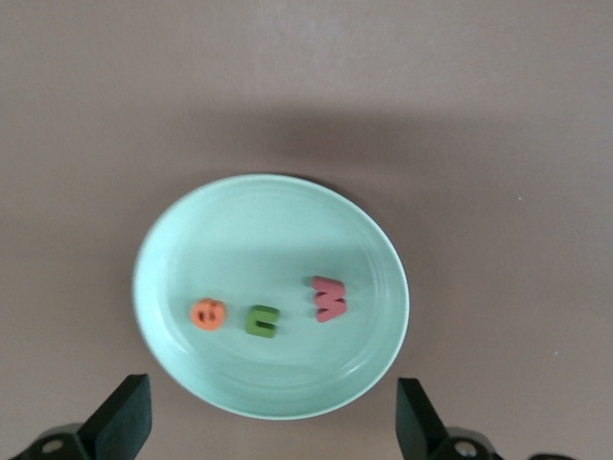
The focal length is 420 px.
Between the spot at pixel (39,17) and the spot at pixel (506,407), the object deeper in the scene is the spot at pixel (506,407).
The spot at pixel (236,329) sits 13 inches from the camera.
Checking the spot at pixel (83,307) against the spot at pixel (295,61), the farther from the camera turns out to be the spot at pixel (83,307).
The distance from the camera to the spot at pixel (200,274) is 13 inches.
The distance from the camera to the spot at pixel (317,104) is 11 inches.
A string stretched from the spot at pixel (39,17) to the spot at pixel (236,329) would measure 10 inches.
The segment joining the spot at pixel (200,274) and the spot at pixel (317,104) has a length of 6 inches.
